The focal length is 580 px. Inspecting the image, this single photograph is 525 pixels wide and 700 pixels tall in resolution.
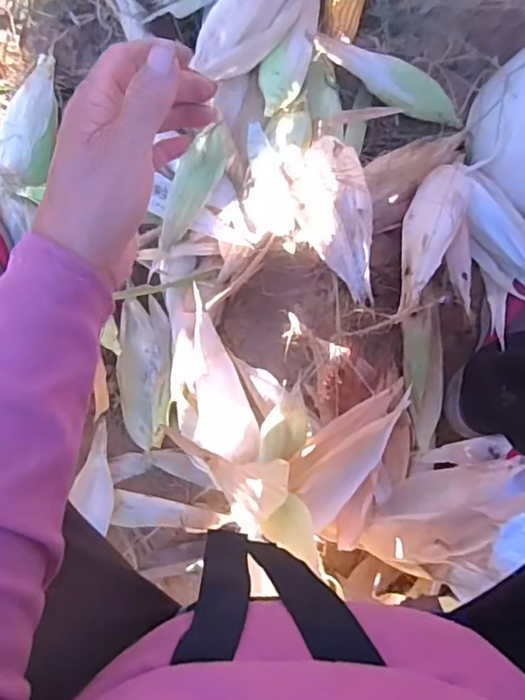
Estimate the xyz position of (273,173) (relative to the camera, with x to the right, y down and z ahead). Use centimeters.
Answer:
(1.3, -22.0, 70.2)

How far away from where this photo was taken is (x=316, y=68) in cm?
73.2

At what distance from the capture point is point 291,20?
69.5cm

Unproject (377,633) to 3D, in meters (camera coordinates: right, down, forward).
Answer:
(0.063, 0.156, 0.341)

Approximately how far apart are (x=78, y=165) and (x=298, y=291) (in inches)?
20.59

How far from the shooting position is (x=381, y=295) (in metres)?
0.771

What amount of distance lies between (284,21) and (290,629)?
662mm

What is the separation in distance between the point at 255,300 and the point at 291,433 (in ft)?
0.611

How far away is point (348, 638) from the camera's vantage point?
0.333m

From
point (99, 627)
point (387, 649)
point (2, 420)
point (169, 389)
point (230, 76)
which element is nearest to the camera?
point (2, 420)

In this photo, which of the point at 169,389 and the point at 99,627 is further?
the point at 169,389

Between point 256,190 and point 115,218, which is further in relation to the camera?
point 256,190

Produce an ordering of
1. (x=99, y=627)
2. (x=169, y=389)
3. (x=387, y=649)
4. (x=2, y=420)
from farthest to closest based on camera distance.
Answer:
1. (x=169, y=389)
2. (x=99, y=627)
3. (x=387, y=649)
4. (x=2, y=420)

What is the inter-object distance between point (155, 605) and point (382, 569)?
18.16 inches

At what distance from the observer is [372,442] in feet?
2.178

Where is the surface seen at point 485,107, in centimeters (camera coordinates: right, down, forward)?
(28.8, -31.5, 74.1)

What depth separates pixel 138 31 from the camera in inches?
27.05

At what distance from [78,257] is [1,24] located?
0.597 metres

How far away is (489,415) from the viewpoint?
71.0 centimetres

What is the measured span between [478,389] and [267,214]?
0.332 meters

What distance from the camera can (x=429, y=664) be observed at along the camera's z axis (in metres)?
0.321

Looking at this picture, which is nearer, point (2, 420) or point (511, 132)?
point (2, 420)

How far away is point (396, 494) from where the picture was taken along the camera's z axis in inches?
27.76
